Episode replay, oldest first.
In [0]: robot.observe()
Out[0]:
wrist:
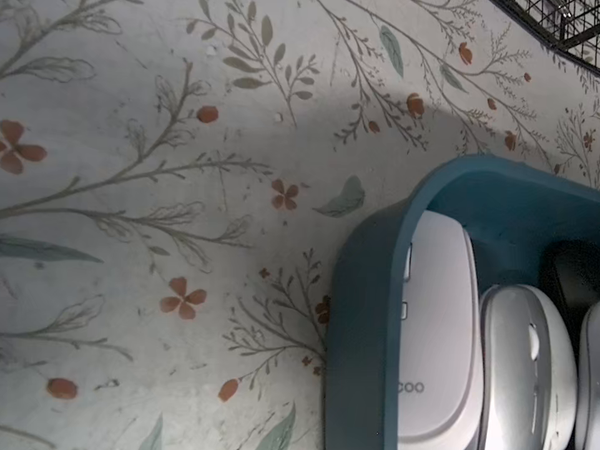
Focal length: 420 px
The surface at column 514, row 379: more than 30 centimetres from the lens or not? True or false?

false

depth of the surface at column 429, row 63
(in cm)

22.7

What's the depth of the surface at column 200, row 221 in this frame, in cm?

17.0

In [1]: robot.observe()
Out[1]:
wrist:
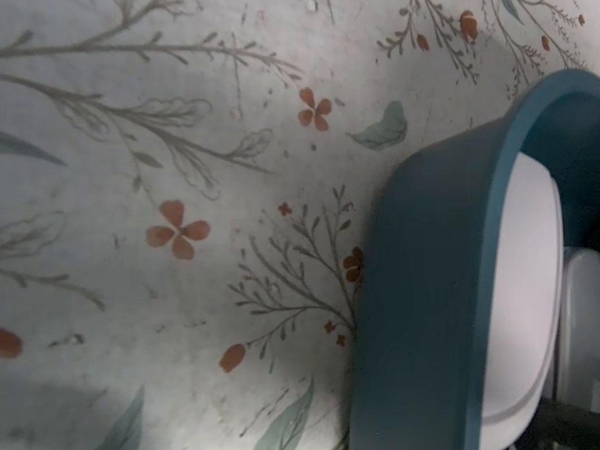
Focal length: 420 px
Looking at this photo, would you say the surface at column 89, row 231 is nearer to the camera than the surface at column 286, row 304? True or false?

true

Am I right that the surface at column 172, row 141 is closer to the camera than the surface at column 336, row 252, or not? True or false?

true

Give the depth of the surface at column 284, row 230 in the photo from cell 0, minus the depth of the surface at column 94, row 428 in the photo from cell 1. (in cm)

7.1

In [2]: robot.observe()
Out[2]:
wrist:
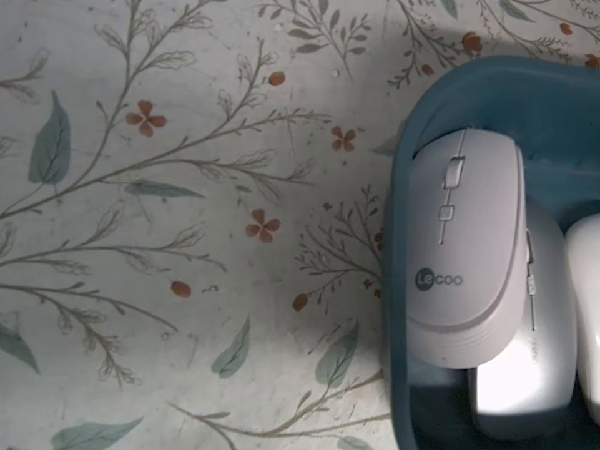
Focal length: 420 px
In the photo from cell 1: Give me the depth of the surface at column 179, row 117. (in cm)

12.4

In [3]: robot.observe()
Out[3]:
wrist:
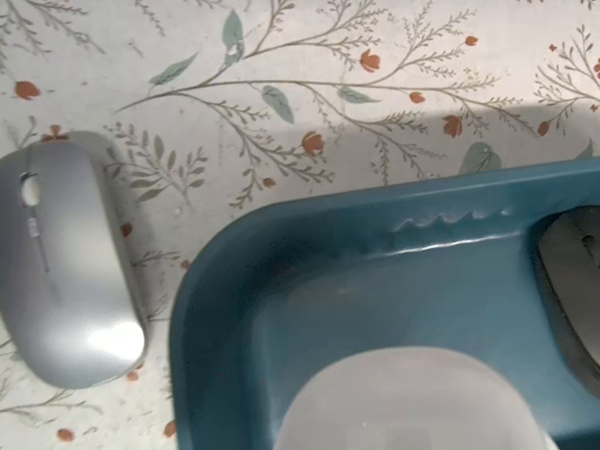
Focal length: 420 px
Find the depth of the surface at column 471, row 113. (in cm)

22.7

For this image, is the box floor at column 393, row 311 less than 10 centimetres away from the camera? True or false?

false

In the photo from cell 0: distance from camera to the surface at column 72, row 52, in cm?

16.2

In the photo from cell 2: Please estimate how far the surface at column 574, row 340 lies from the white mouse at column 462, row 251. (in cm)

8.2

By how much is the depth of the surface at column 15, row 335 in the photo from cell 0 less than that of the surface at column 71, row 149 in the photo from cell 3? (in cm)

9.4

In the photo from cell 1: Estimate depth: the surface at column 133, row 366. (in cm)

11.6

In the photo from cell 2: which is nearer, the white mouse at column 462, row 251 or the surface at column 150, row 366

white mouse at column 462, row 251

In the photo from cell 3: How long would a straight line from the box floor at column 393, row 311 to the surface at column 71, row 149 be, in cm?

17.1

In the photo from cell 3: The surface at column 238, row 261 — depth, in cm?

18.9

